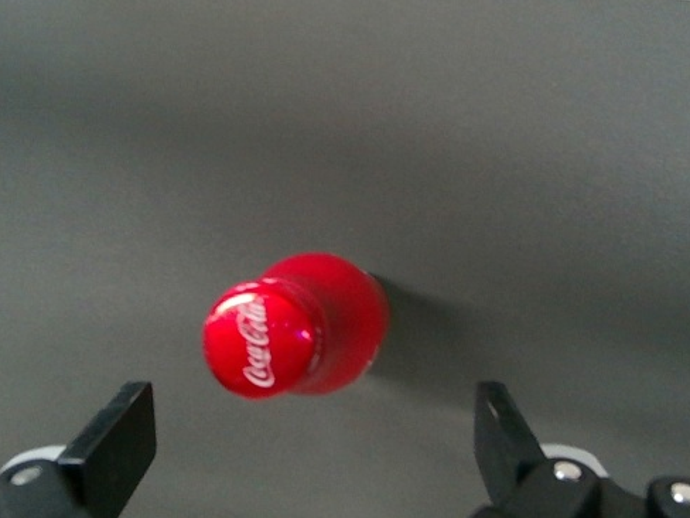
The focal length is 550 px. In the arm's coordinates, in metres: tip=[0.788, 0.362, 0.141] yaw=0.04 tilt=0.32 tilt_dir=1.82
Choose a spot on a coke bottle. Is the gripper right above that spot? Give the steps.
Coke bottle: pixel (294, 327)
Spot straight below the gripper: (309, 391)
Gap right in the image ≈ 0.003 m
Gap up in the image ≈ 0.020 m
Image right, in the arm's axes = (cos(yaw), sin(yaw)) = (cos(0.04), sin(0.04)) = (0.999, 0.040)
Image up, in the arm's axes = (-sin(yaw), cos(yaw)) = (-0.040, 0.999)
Move = gap right × image right + gap up × image up = 0.003 × (0.999, 0.040) + 0.020 × (-0.040, 0.999) = (0.002, 0.020) m
New position = tip + move = (0.788, 0.362) + (0.002, 0.020) = (0.790, 0.382) m
Length of the move = √(0.002² + 0.020²) = 0.02010 m
Lined up (within 0.02 m)? 0.02010 ≥ 0.02, so no
